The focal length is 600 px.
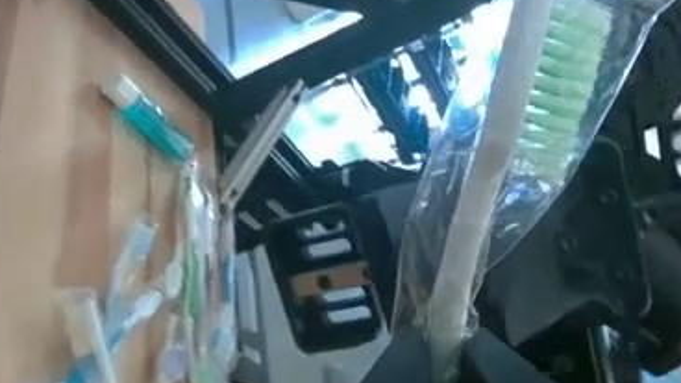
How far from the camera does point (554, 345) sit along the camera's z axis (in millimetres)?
219

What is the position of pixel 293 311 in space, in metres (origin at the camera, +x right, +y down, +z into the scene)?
(-0.019, 0.049, 0.243)

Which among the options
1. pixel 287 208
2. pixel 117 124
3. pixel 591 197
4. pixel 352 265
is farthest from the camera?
pixel 287 208

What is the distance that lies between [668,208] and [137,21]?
497mm

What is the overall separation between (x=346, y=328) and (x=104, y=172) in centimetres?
28.0

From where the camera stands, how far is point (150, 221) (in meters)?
0.48

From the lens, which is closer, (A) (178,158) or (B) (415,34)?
(A) (178,158)

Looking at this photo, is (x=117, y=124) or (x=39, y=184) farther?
(x=117, y=124)

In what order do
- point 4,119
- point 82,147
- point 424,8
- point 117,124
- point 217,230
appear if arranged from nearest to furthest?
point 4,119, point 82,147, point 117,124, point 217,230, point 424,8

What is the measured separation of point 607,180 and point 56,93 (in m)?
0.39

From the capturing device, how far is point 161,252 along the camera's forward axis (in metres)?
0.47

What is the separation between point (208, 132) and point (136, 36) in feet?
0.39

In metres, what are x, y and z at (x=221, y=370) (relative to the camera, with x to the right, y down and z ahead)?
(-0.088, 0.134, 0.446)

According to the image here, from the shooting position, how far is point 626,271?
0.568 feet

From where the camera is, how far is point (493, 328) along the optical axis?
0.13 meters

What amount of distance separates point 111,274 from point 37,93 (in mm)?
131

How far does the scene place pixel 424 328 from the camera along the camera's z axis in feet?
0.32

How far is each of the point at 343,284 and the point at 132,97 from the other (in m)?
0.33

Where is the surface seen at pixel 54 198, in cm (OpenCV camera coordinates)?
(-17.8, 0.6, 39.1)

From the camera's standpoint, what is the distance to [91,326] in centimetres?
34.7

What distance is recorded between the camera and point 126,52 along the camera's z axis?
1.818ft

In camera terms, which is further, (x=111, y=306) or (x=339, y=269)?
(x=111, y=306)

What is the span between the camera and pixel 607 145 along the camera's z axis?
0.568 ft
